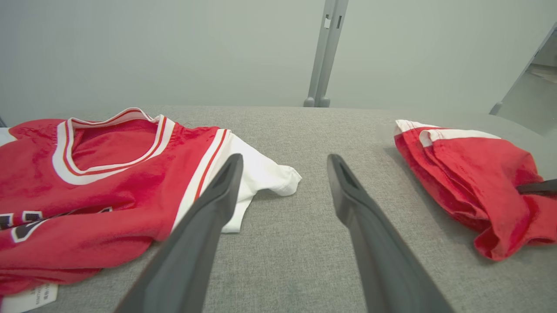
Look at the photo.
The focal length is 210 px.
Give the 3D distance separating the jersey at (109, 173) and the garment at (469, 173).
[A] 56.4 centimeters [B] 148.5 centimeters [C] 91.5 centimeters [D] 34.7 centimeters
[D]

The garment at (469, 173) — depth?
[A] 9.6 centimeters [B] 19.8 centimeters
[B]

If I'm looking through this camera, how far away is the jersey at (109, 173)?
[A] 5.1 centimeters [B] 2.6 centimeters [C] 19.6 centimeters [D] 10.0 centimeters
[C]

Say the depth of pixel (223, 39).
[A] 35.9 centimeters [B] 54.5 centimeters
[B]

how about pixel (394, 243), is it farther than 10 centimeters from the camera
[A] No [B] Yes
[A]

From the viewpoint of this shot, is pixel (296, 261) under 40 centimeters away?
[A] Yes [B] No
[A]

